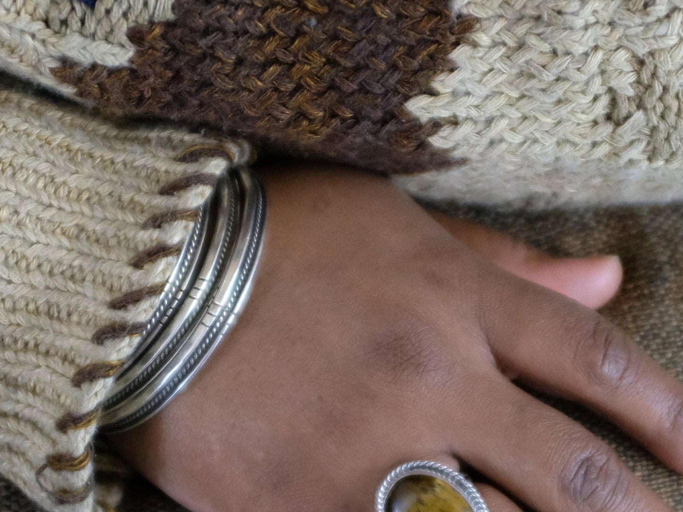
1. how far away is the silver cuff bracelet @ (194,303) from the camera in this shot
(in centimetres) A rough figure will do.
39 centimetres
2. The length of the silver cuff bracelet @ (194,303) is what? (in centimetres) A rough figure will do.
8 centimetres
